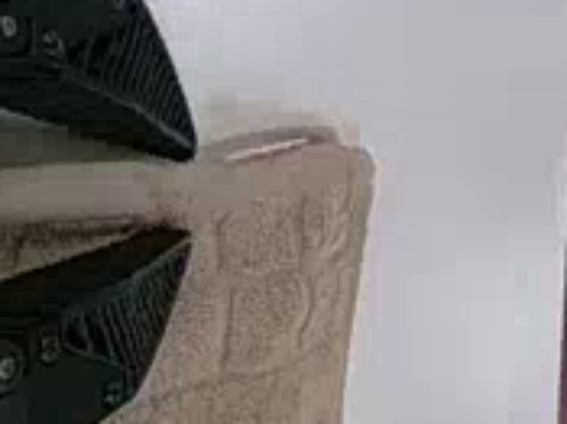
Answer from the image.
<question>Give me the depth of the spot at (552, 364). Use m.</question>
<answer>0.432 m</answer>
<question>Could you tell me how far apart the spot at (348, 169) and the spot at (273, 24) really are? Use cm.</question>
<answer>6.0 cm</answer>
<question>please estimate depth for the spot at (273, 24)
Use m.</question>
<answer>0.232 m</answer>
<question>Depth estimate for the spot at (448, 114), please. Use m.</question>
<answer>0.310 m</answer>
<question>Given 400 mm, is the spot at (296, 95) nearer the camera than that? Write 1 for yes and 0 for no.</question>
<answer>1</answer>
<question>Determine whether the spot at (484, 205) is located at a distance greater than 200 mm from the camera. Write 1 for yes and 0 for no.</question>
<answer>1</answer>
